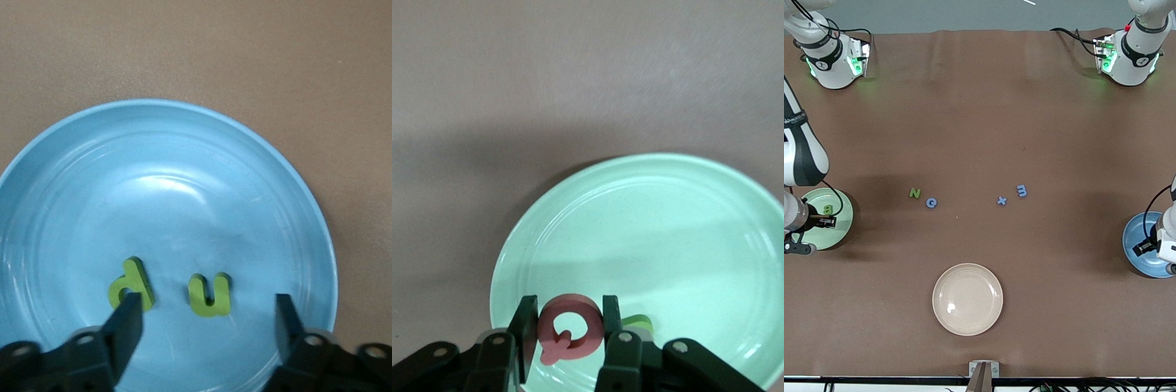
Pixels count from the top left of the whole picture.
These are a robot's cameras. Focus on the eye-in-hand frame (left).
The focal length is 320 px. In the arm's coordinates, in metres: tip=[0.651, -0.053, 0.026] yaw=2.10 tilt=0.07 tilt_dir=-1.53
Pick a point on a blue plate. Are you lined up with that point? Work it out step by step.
Blue plate: at (62, 179)
Going straight down, the gripper lands at: (211, 305)
Error right in the picture ≈ -0.085 m
Error up in the picture ≈ 0.073 m
Picture right, in the arm's axes = (cos(yaw), sin(yaw)) = (cos(2.10), sin(2.10)) = (-0.505, 0.863)
Picture up, in the arm's axes = (-sin(yaw), cos(yaw)) = (-0.863, -0.505)
Move = error right · picture right + error up · picture up = -0.085 · (-0.505, 0.863) + 0.073 · (-0.863, -0.505) = (-0.020, -0.110) m
New position = tip + move = (0.651, -0.053) + (-0.020, -0.110) = (0.631, -0.163) m
Distance to move = √((-0.020)² + (-0.110)²) = 0.112 m
Lined up (within 0.02 m)? 0.112 ≥ 0.02, so no
